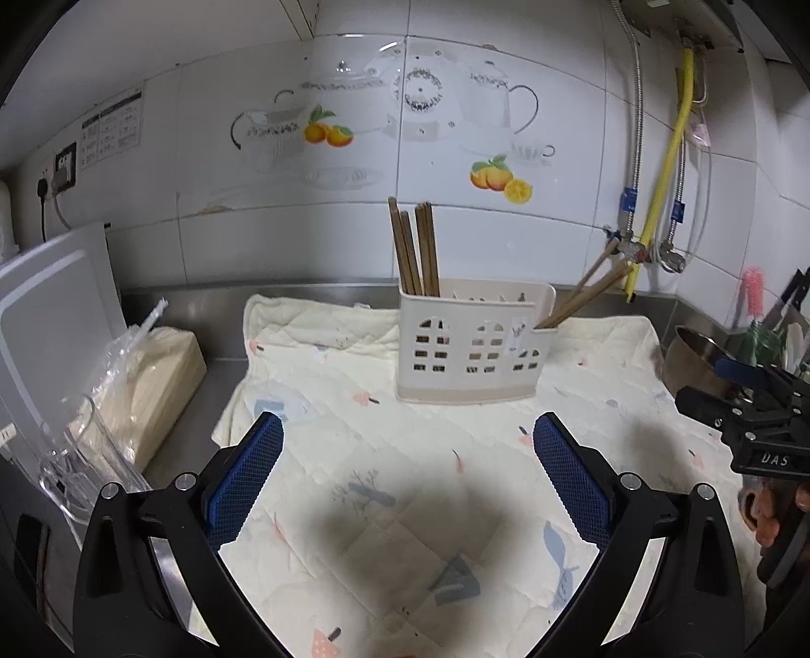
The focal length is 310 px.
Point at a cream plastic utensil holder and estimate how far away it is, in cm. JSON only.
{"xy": [471, 343], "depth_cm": 34.0}
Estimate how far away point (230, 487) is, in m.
0.067
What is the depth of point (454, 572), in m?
0.191
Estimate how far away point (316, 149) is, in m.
0.344
